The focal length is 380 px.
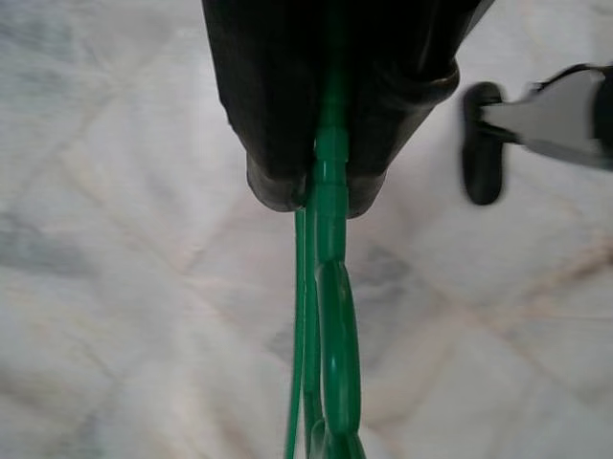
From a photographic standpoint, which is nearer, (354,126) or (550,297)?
(354,126)

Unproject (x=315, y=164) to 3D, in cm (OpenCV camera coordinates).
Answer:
(0.2, -1.3, 7.0)

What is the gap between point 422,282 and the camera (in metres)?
0.618

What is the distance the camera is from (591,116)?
31.2 centimetres

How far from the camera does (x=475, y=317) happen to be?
620 millimetres

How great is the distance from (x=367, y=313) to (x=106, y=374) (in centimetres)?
44.1

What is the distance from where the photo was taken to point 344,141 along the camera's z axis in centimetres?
6.7

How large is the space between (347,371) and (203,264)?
0.585 meters

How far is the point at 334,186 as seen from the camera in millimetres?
68

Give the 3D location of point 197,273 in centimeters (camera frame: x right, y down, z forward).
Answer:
(-17.6, 5.9, 62.0)

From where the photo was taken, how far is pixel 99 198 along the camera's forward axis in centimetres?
62.1

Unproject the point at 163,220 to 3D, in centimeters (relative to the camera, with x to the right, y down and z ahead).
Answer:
(-23.3, -2.8, 62.0)

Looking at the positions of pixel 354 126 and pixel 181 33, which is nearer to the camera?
pixel 354 126

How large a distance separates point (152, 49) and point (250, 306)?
451 millimetres

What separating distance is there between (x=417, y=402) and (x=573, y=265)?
0.343m

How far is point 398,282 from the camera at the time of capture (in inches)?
24.34

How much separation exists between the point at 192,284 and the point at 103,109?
322mm

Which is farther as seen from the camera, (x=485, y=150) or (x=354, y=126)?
(x=485, y=150)

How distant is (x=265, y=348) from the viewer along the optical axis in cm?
62.2

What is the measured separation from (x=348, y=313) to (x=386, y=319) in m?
0.582

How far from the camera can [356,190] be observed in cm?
8.1
